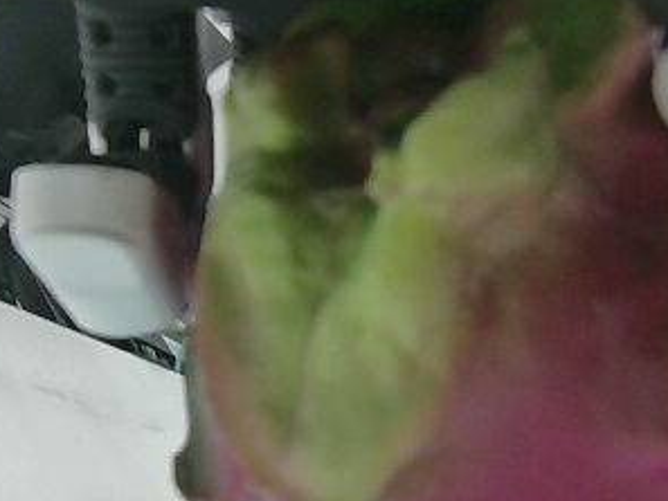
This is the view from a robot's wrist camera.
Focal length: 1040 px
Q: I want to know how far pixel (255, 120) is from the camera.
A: about 101 millimeters
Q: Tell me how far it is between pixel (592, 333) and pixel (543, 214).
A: about 12 millimeters
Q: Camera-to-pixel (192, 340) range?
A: about 108 millimeters
